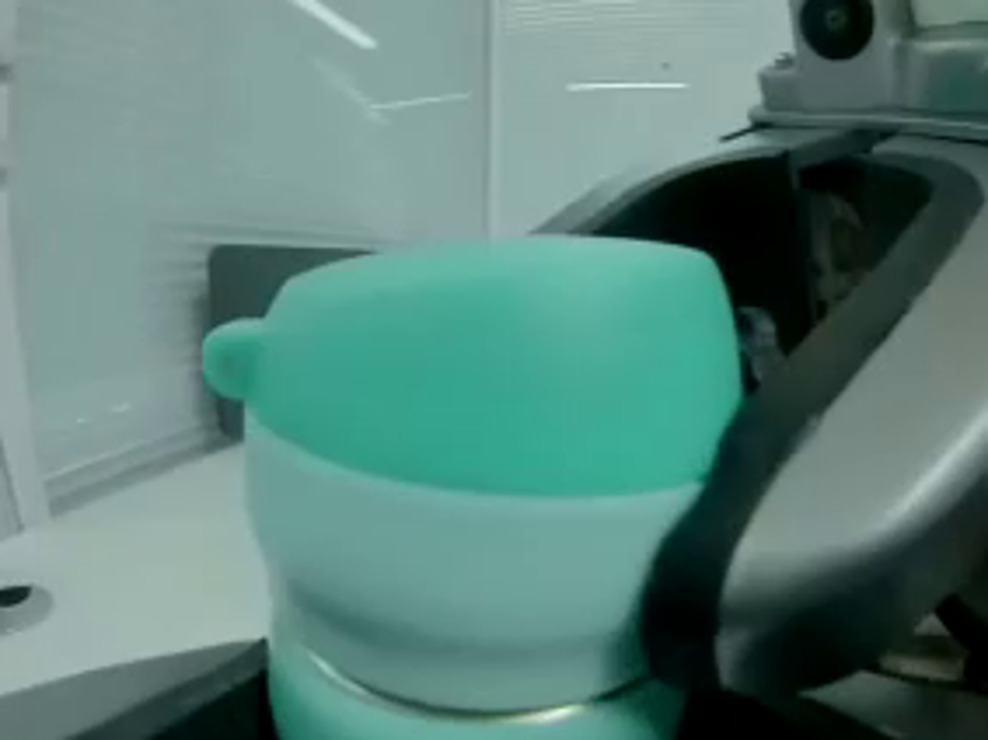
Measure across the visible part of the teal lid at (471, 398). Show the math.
Real size ~ 2.2 cm
Opposite edges: (471, 246), (471, 490)
Size in pixels = 490 - 246 = 244 px
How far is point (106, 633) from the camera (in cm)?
28.6
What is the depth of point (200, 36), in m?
0.521
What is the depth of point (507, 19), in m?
1.317
